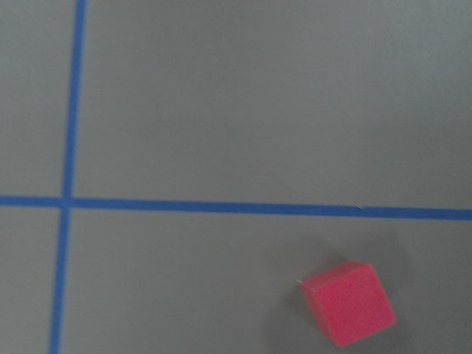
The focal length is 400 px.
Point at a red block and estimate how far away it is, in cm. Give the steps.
Pixel: (346, 298)
Endpoints: (332, 267), (363, 337)
Span in pixels = √((363 − 332)² + (337 − 267)²) = 77 px
Real span ≈ 6.1 cm
Distance = focal length × real span / span in pixels = 400 × 6.1 / 77 = 31.7 cm
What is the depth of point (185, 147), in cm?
36.4
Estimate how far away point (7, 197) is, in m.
0.368
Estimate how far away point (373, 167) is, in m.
0.358
